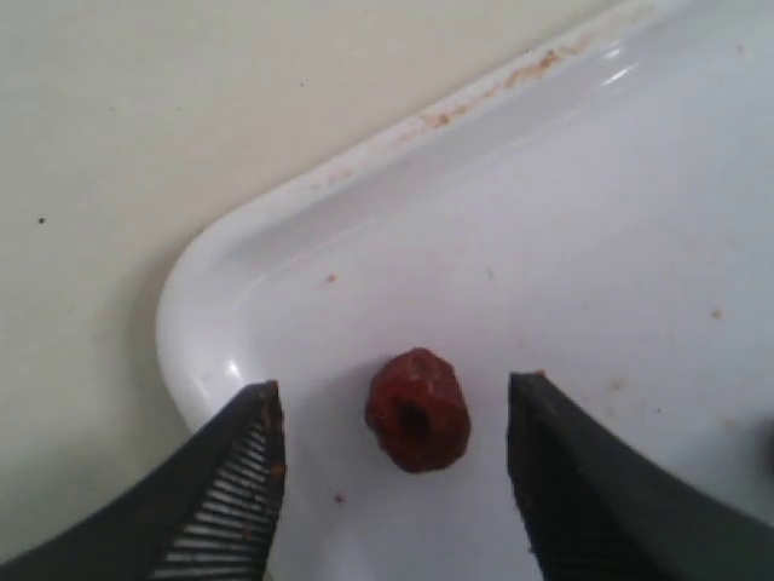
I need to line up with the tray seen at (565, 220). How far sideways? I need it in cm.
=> Probably 4cm to the right.
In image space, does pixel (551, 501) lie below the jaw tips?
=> Yes.
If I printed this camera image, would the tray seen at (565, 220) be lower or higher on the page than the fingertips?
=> In the camera image, the tray seen at (565, 220) appears higher than the fingertips.
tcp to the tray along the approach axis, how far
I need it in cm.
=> 4cm.
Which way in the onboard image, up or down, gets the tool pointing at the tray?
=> Direction: up.
